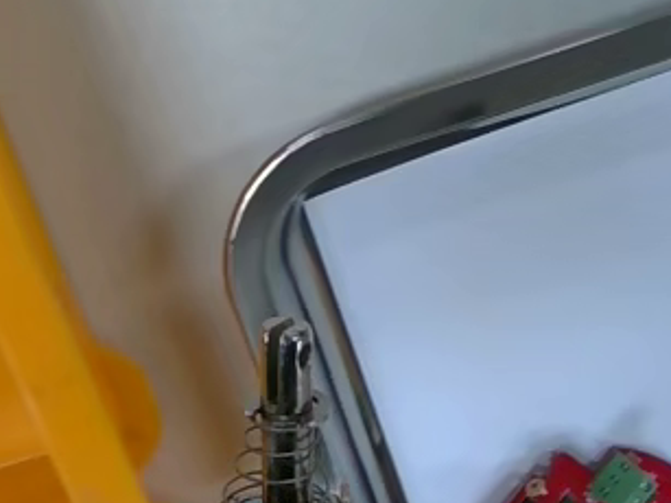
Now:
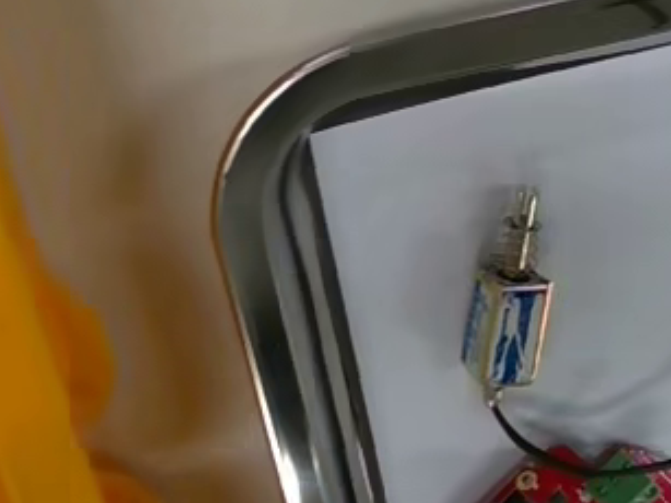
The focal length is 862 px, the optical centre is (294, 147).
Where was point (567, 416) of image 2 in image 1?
[567, 427]
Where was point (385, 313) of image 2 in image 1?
[389, 348]
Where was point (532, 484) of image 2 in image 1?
[541, 490]
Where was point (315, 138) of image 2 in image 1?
[310, 204]
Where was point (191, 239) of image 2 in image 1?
[215, 299]
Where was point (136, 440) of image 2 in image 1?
[187, 479]
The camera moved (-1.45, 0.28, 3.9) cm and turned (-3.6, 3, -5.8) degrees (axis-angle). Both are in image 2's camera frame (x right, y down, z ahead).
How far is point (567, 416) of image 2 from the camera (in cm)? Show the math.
In image 1: (567, 427)
Lens distortion: small
Without the rotation = (567, 427) rotated by (3.6, -3, 5.8) degrees = (488, 388)
Shift in x = 488 − 567 = -79 px
Pixels from centre = 488 − 294 = 194 px
Depth = (focal length × move right − pixels from centre × move ahead) ÷ shift = (862 × (-1.45) − 194 × 3.9) ÷ (-79) = (-1249.9 − 756.6) ÷ (-79) = -2006.5 ÷ (-79) = 25.4 cm
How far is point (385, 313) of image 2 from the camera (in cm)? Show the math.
In image 1: (389, 348)
Lens distortion: small
Without the rotation = (389, 348) rotated by (3.6, -3, 5.8) degrees = (325, 297)
Shift in x = 325 − 385 = -60 px
Pixels from centre = 325 − 294 = 31 px
Depth = (focal length × move right − pixels from centre × move ahead) ÷ shift = (862 × (-1.45) − 31 × 3.9) ÷ (-60) = (-1249.9 − 120.9) ÷ (-60) = -1370.8 ÷ (-60) = 22.8 cm
